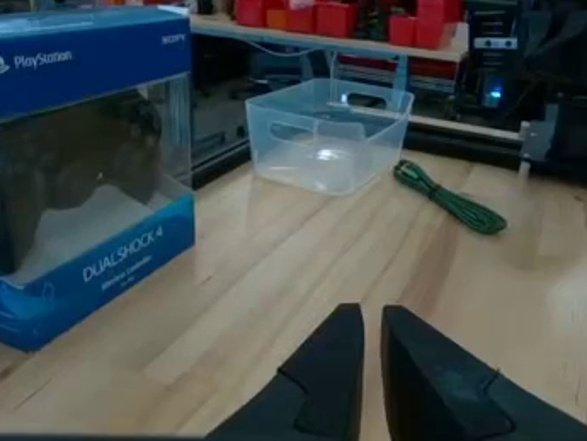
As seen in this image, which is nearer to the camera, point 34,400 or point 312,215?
point 34,400

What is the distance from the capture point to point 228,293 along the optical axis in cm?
40.7

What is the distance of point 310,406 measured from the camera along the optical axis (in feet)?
0.213

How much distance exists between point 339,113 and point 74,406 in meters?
0.572

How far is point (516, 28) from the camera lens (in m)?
0.507

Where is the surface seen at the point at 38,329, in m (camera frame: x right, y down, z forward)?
(-0.154, 0.066, 0.341)

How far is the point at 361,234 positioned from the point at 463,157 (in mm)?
284

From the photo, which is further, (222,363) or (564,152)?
(564,152)

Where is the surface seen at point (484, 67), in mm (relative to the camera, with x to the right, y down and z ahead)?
(189, -151, 538)

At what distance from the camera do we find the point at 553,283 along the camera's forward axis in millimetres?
436

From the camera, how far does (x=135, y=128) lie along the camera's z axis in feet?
1.293

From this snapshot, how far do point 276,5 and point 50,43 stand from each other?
2.223m

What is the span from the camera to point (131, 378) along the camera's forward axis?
1.061 ft

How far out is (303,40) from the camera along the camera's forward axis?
7.290ft

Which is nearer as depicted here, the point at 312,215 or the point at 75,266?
the point at 75,266

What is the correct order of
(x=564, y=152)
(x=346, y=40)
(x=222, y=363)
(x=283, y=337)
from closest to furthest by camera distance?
(x=222, y=363) → (x=283, y=337) → (x=564, y=152) → (x=346, y=40)

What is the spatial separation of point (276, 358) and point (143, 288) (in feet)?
0.408

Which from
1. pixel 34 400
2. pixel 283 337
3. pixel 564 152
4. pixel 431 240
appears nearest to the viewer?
pixel 34 400

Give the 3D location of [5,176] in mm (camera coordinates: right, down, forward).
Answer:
(-157, -24, 312)

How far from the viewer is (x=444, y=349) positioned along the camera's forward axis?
8.2 cm

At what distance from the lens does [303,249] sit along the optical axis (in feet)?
1.559

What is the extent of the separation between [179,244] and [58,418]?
0.183 metres

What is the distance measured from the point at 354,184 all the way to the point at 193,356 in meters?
0.303
